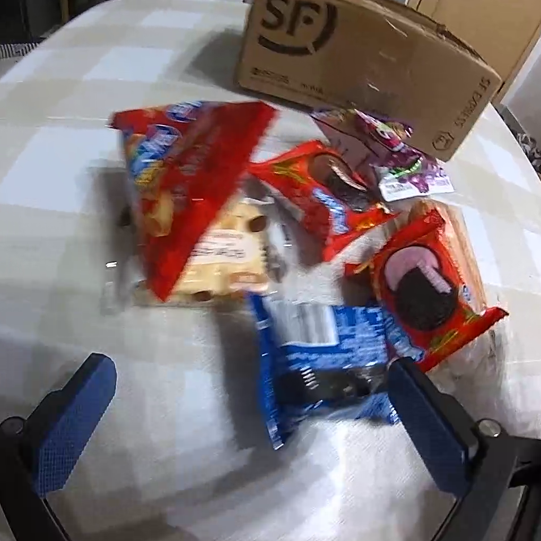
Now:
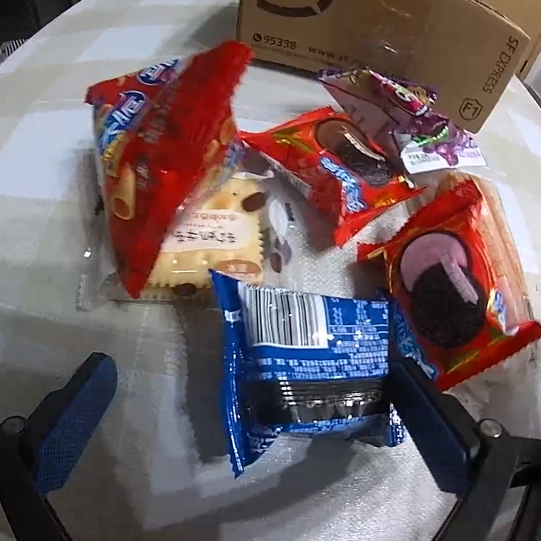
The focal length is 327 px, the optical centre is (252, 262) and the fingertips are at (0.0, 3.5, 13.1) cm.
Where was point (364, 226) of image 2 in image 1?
[347, 245]
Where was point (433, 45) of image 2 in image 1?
[413, 85]
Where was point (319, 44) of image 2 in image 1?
[310, 81]
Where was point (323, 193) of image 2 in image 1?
[313, 218]
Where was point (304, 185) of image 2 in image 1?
[297, 211]
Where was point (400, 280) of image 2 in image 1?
[385, 284]
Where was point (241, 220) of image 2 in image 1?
[247, 239]
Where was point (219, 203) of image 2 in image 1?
[228, 224]
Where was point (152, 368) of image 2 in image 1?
[170, 362]
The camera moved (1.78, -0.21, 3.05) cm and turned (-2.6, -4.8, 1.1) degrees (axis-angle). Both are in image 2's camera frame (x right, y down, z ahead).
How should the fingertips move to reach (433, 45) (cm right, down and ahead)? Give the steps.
Match in image 1: (413, 85)
Lens distortion: too large to triangulate
Depth by eye ~ 17.9 cm
Right of the camera ~ 13.8 cm
Down from the camera ~ -16.6 cm
Offset = (right, down, depth) - fingertips = (13.8, -16.6, 17.9) - (0.0, 3.5, 13.1) = (13.8, -20.1, 4.8) cm
Between the fingers? no
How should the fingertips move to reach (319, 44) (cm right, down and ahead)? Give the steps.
Match in image 1: (310, 81)
Lens distortion: too large to triangulate
Depth by eye ~ 21.4 cm
Right of the camera ~ 5.3 cm
Down from the camera ~ -17.3 cm
Offset = (right, down, depth) - fingertips = (5.3, -17.3, 21.4) - (0.0, 3.5, 13.1) = (5.3, -20.8, 8.3) cm
Between the fingers? no
